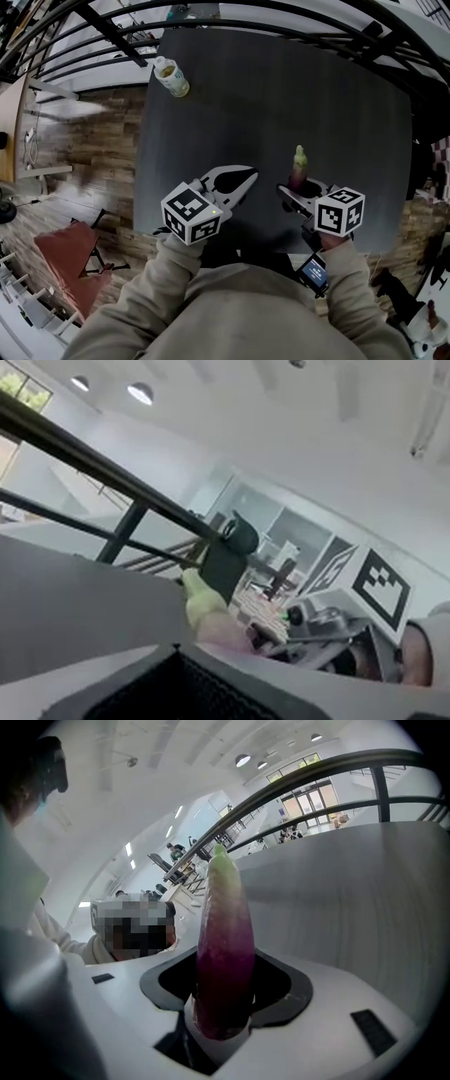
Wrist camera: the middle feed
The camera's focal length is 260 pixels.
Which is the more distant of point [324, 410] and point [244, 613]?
Point [324, 410].
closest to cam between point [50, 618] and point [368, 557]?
Point [368, 557].
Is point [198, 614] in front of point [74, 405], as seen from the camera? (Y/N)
Y.
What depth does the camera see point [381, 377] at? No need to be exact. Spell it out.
Two hundred sixty-four centimetres.
